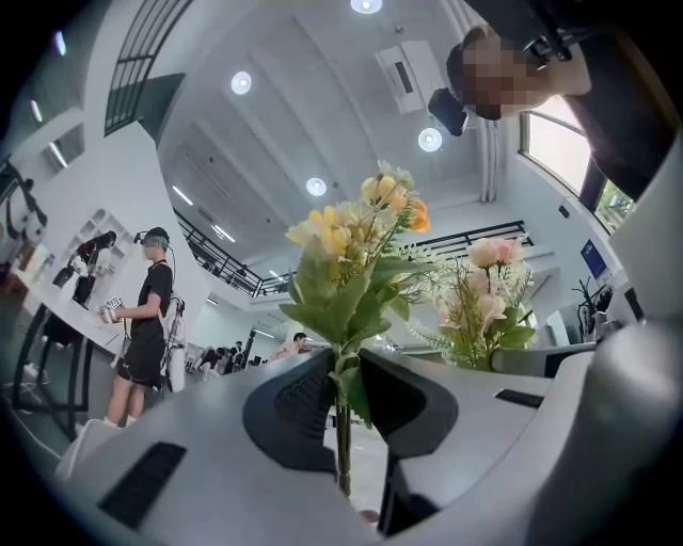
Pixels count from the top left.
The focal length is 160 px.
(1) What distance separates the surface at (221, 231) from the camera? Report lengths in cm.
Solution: 634.7 centimeters
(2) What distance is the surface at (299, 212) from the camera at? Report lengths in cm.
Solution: 580.3 centimeters
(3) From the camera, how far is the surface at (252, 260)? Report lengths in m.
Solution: 7.432 meters
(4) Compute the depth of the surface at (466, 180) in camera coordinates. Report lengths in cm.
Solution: 369.3 centimeters
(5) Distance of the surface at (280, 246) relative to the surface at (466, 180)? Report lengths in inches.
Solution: 292.0 inches
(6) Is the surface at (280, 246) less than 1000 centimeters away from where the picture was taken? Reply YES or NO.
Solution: YES
